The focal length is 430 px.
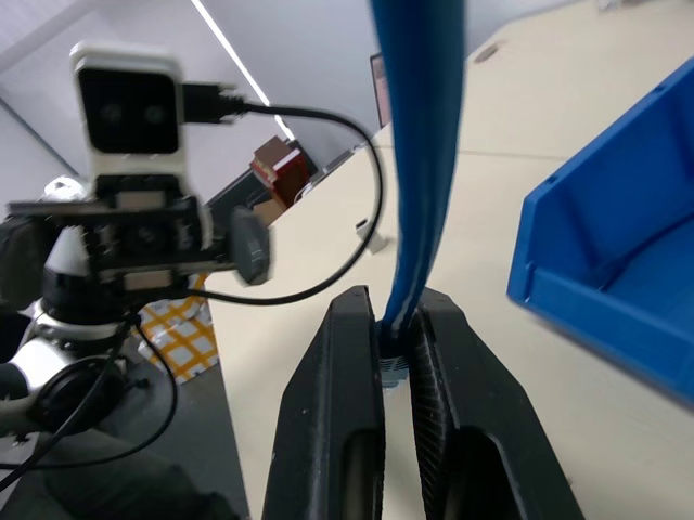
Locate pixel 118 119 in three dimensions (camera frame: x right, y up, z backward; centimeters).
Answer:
(-9.8, 6.2, -18.7)

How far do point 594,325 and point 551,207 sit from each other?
0.067m

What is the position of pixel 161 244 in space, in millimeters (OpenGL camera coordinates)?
(-82, 7, -195)

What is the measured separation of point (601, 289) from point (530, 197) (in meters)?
0.075

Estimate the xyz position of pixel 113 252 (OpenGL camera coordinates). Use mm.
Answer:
(-101, 3, -189)

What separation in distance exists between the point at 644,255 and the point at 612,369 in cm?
7.9

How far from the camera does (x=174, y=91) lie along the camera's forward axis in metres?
0.188

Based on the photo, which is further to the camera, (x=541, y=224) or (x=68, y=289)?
(x=68, y=289)

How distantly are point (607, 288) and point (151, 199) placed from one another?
0.828 ft

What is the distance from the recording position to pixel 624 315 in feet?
0.604

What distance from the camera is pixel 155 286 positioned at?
20.9 centimetres

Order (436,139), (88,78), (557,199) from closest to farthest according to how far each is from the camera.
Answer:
1. (436,139)
2. (88,78)
3. (557,199)

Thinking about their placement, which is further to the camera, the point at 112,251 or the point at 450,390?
the point at 112,251

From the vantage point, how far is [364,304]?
0.083m

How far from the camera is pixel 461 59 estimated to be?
45 mm

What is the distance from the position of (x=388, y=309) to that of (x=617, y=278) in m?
0.232

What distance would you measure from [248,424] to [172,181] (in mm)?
247

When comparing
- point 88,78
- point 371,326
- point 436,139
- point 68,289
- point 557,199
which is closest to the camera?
point 436,139

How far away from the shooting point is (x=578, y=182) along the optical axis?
232mm

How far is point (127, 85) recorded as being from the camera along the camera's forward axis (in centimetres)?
17.9

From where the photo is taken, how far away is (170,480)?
2.646 feet

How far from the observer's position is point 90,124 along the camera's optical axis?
0.185m

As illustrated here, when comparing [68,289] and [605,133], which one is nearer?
[605,133]
